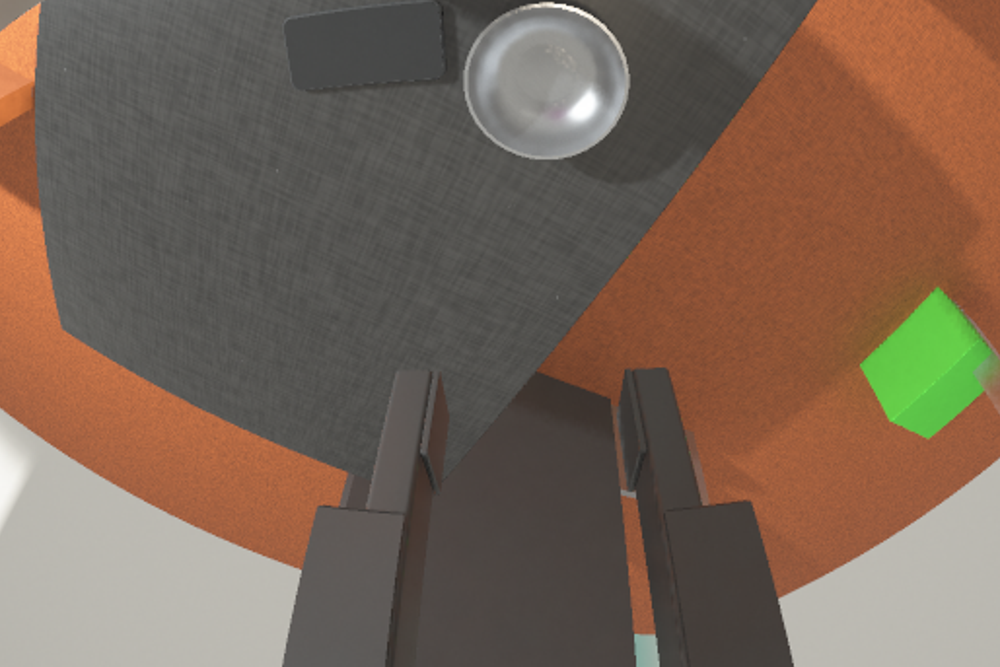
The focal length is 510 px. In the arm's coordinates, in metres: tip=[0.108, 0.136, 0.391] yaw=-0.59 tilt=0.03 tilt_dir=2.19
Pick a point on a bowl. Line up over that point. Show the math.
Bowl: at (545, 80)
Spot straight below the gripper: (540, 89)
Error right in the picture ≈ 0.004 m
Error up in the picture ≈ 0.007 m
Picture right, in the arm's axes = (cos(yaw), sin(yaw)) = (cos(-0.59), sin(-0.59)) = (0.831, -0.556)
Picture up, in the arm's axes = (-sin(yaw), cos(yaw)) = (0.556, 0.831)
Move = error right × picture right + error up × picture up = 0.004 × (0.831, -0.556) + 0.007 × (0.556, 0.831) = (0.007, 0.004) m
Goal = tip + move = (0.108, 0.136) + (0.007, 0.004) = (0.115, 0.140) m
Length of the move = √(0.007² + 0.004²) = 0.008 m
Lined up to begin with (within 0.02 m)? 0.008 < 0.02, so yes
